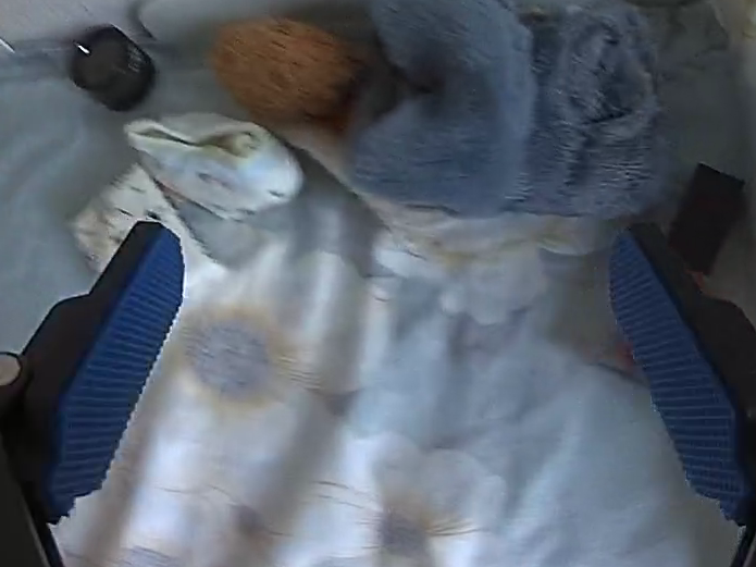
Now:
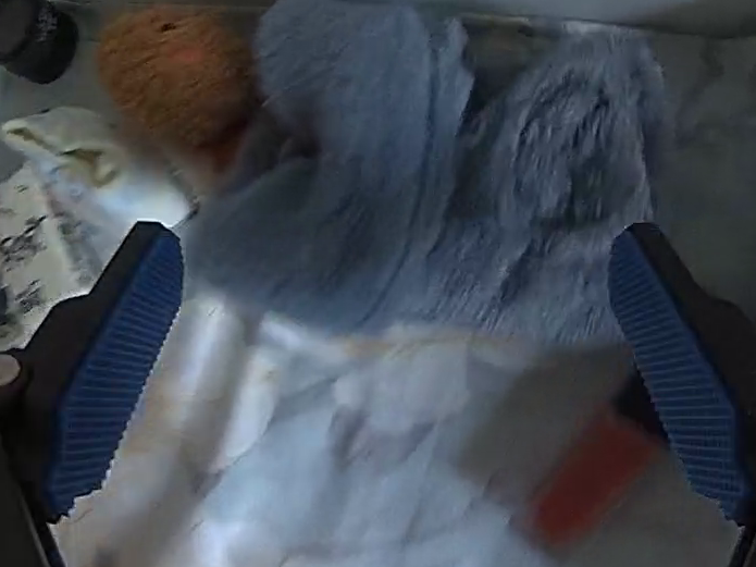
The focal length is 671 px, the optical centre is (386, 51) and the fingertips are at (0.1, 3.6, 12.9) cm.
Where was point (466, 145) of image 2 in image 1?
[536, 71]
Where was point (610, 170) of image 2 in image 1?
[628, 81]
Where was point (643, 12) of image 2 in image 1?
out of view
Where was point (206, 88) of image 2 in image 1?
[326, 68]
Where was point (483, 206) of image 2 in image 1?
[552, 112]
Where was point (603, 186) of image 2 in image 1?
[625, 91]
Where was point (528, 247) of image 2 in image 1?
[585, 138]
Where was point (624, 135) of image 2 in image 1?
[631, 60]
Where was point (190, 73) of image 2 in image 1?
[312, 58]
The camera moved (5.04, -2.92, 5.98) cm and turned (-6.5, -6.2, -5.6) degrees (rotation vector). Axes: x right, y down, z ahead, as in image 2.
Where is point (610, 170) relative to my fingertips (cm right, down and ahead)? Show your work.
In image 1: (628, 81)
Lens distortion: small
With the camera's turn undone = (628, 81) rotated by (6.5, 6.2, 5.6) degrees = (713, 33)
Parallax in y = 33 - 170 = -137 px
Pixels from centre = 33 - 51 = -18 px
Depth = (focal length · move down - pixels from centre · move ahead) / parallax = (671 · (-2.92) - (-18) · 5.98) / (-137) = (-1959.32 - (-107.64)) / (-137) = -1851.68 / (-137) = 13.5 cm
Right of the camera ≈ 4.8 cm
Down from the camera ≈ 2.5 cm
From the fingertips = (right, down, depth) - fingertips = (4.8, 2.5, 13.5) - (0.1, 3.6, 12.9) = (4.7, -1.1, 0.6) cm
Between the fingers? maybe
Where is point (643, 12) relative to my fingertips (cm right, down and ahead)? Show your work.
In image 1: out of view, so can't triangulate
Depth ≈ 16.8 cm
Right of the camera ≈ 6.8 cm
Down from the camera ≈ -1.0 cm
From the fingertips = (right, down, depth) - fingertips = (6.8, -1.0, 16.8) - (0.1, 3.6, 12.9) = (6.7, -4.6, 3.9) cm
Between the fingers? no
